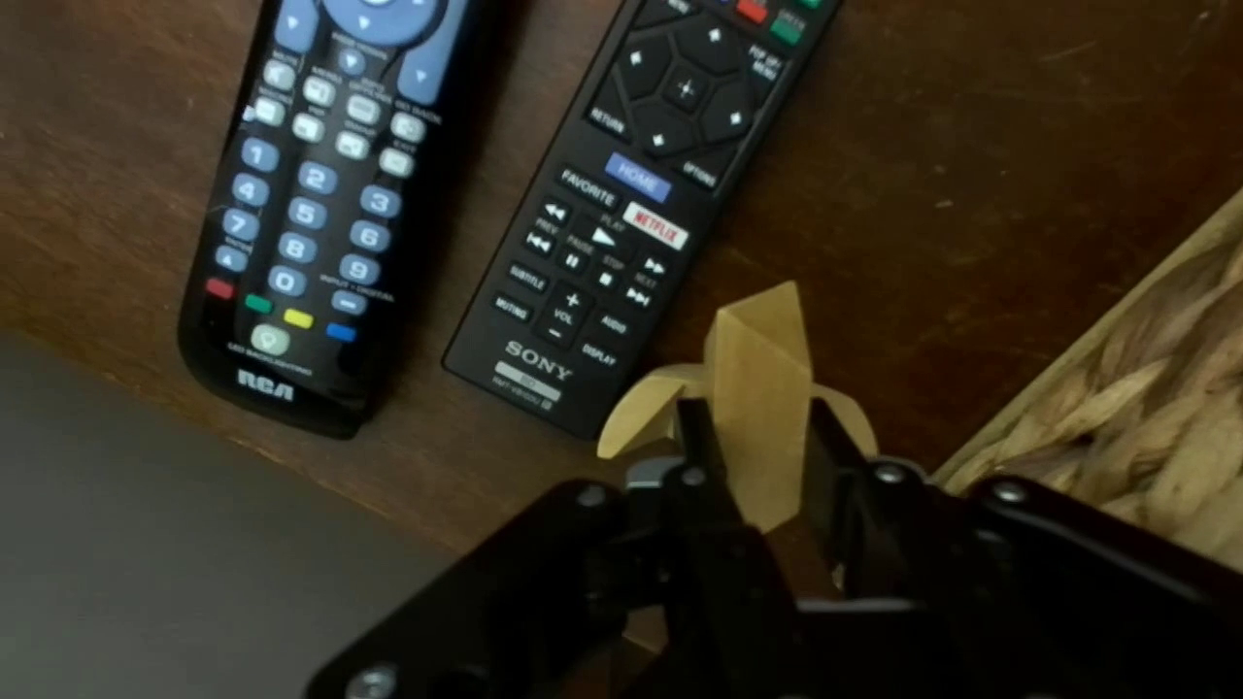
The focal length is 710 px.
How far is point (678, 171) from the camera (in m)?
0.172
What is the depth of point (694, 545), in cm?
9.9
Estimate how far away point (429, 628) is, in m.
0.090
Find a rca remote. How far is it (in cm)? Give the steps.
Location: (701, 59)
Endpoints: (556, 137), (712, 224)
Size in the image = sqrt((712 - 556)**2 + (224 - 137)**2) = 179 px
Actual size ~ 4.3 cm
Distance from the camera = focal length * actual size / size in the image = 710 * 4.3 / 179 = 17.1 cm
